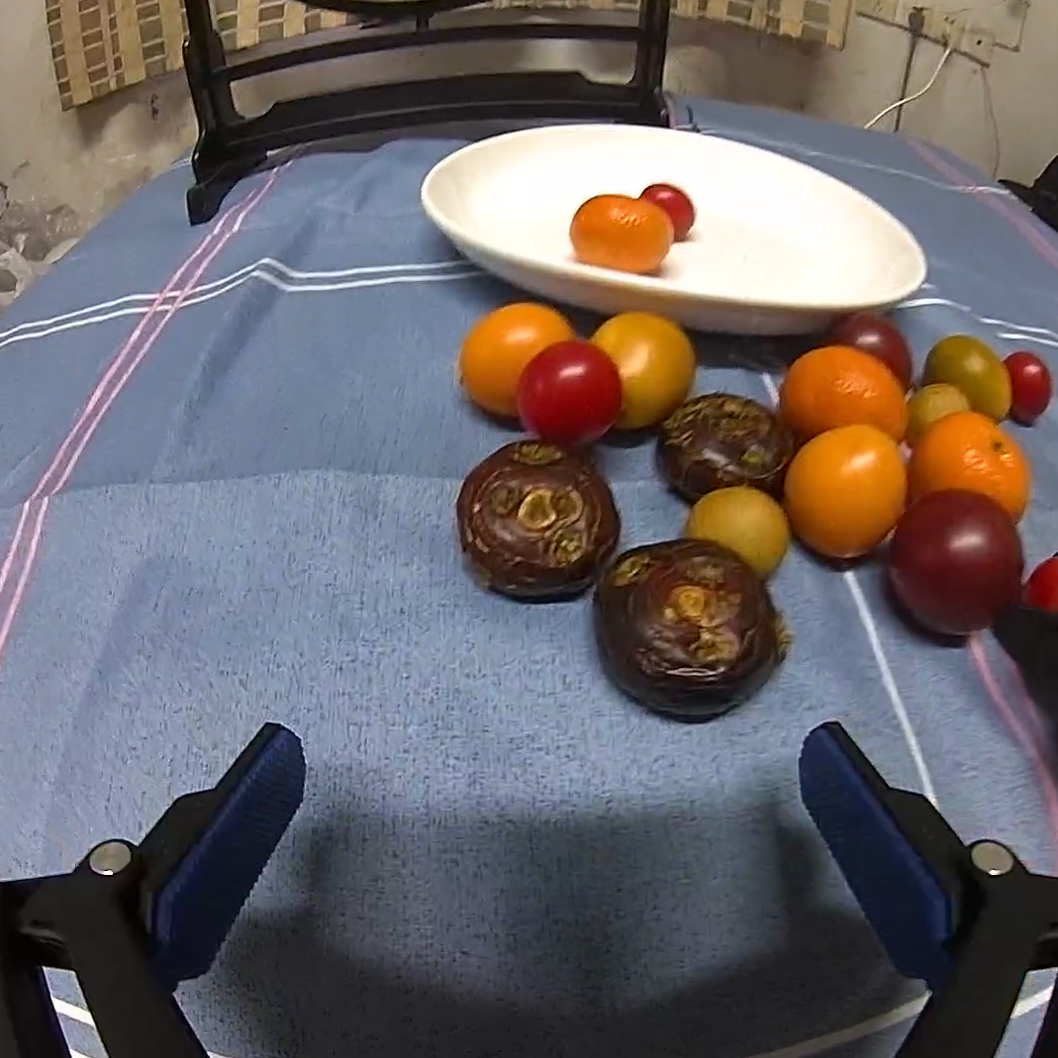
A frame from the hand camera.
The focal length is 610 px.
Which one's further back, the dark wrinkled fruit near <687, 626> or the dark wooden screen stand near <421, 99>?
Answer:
the dark wooden screen stand
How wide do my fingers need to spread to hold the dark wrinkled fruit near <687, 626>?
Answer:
4.3 cm
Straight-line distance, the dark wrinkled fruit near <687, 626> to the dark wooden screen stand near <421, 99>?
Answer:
44.8 cm
